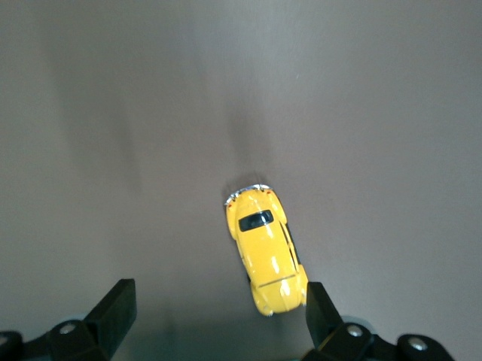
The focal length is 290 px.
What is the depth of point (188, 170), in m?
0.24
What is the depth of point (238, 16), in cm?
22.6
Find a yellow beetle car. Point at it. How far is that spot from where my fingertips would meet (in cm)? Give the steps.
Where the fingertips would meet: pixel (223, 287), depth ~ 16.4 cm
Yellow beetle car: pixel (260, 232), depth ~ 21.2 cm
Forward = object depth - fingertip depth = 21.2 - 16.4 = 4.8 cm
Right of the fingertips ~ 2.3 cm
Down from the fingertips ~ -2.3 cm
Straight-line distance = sqrt(forward**2 + right**2 + down**2) = sqrt(4.8**2 + 2.3**2 + (-2.3)**2) = 5.8 cm
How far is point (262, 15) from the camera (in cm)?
22.6
